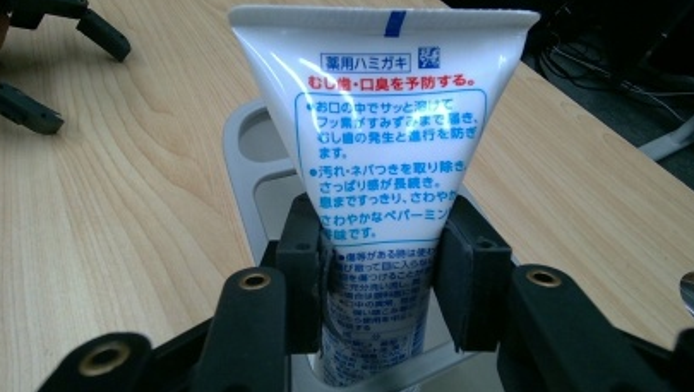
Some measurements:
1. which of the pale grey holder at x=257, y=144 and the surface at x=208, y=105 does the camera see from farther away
The surface at x=208, y=105 is further away.
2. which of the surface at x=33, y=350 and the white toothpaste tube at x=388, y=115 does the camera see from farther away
The surface at x=33, y=350 is further away.
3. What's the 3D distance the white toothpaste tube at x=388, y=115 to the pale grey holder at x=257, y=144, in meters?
My estimate is 0.084m.
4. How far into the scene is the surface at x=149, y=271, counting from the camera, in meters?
That's 0.222m.
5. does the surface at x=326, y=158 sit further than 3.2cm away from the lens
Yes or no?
Yes
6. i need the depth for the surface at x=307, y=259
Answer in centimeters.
I'd say 7.3cm.
